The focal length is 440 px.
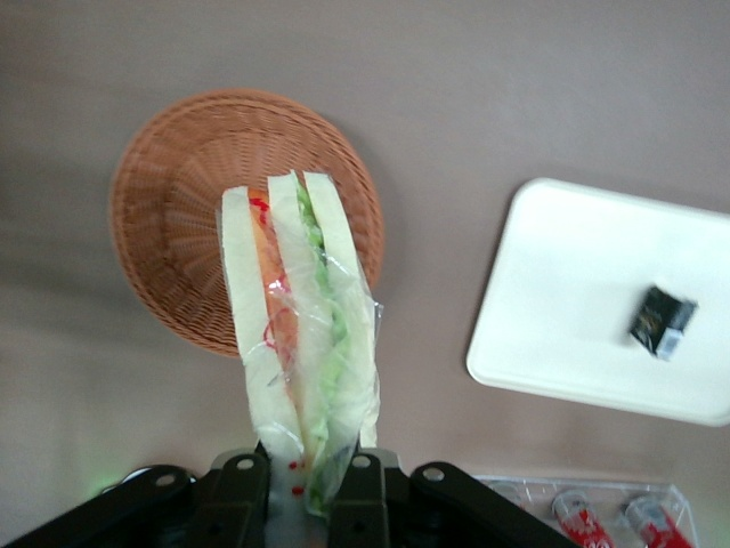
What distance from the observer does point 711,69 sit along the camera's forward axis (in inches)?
18.16

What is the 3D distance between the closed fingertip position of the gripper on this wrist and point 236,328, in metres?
0.05

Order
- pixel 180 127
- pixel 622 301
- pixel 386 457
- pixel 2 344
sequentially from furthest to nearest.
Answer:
pixel 2 344 → pixel 622 301 → pixel 180 127 → pixel 386 457

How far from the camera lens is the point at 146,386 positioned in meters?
0.60

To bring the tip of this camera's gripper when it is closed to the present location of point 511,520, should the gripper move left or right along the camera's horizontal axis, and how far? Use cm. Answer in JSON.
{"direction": "right", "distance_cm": 4.3}

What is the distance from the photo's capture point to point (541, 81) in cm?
46.9

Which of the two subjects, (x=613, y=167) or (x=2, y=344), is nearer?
(x=613, y=167)

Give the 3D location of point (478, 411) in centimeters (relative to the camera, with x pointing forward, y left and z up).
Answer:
(60.2, -15.1, -18.0)

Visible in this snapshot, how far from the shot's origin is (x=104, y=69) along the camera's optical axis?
1.556ft

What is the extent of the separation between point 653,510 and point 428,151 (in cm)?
59.2

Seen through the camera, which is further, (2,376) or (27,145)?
(2,376)

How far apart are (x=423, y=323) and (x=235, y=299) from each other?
439 millimetres

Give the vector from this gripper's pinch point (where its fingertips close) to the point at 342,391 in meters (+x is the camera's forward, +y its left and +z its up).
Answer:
(-0.030, -0.004, 0.019)

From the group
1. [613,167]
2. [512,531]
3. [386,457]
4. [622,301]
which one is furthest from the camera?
[622,301]

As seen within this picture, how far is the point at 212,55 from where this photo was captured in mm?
467

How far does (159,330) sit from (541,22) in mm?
571

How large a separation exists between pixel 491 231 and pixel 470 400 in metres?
0.23

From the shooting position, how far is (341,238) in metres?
0.15

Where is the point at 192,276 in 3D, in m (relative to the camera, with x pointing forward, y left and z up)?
(0.532, 0.212, 0.004)

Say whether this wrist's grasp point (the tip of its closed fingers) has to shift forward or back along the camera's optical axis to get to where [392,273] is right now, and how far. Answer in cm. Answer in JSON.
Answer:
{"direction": "forward", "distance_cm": 37.8}

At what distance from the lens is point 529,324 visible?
0.56m

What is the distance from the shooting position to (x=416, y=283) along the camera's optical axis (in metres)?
0.55

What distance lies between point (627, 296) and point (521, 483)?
1.009 feet

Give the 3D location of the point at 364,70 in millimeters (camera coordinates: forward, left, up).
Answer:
(468, 4, 223)

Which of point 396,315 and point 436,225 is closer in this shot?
point 436,225

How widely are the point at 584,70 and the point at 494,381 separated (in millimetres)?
379

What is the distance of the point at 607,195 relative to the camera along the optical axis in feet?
1.65
